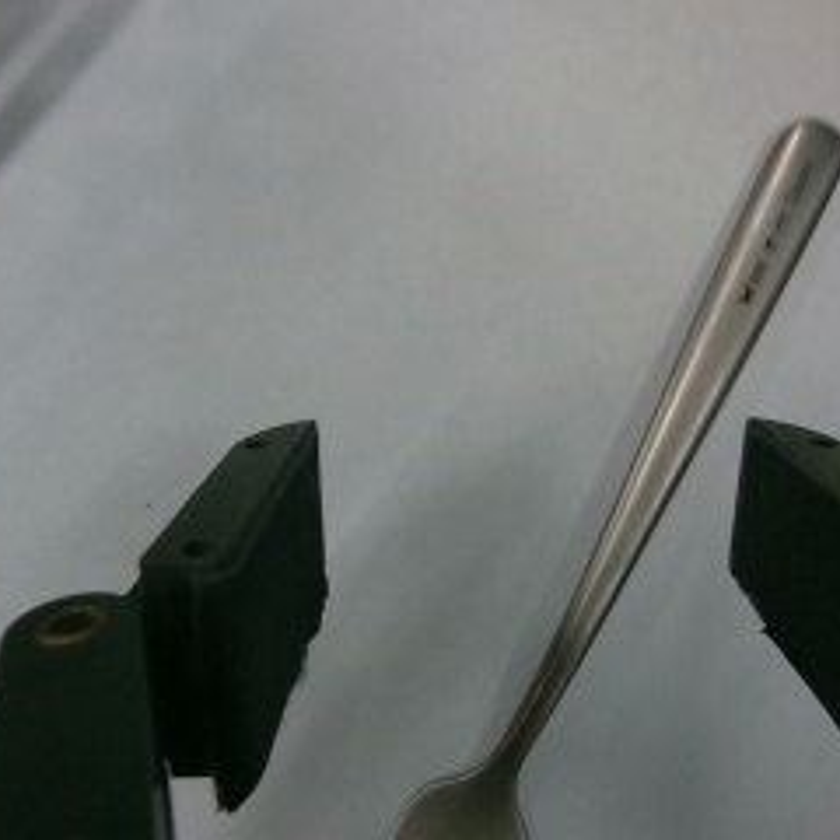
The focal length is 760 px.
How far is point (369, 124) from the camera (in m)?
0.141
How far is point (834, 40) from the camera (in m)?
0.142
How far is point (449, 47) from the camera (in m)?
0.142
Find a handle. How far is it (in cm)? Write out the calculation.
Pixel: (792, 190)
Edge pixels: (502, 768), (825, 123)
Span in pixels = sqrt((825 - 502)^2 + (768 - 123)^2) = 721 px
Physical span ≈ 13.1 cm
Depth = focal length * physical span / span in pixels = 760 * 13.1 / 721 = 13.8 cm
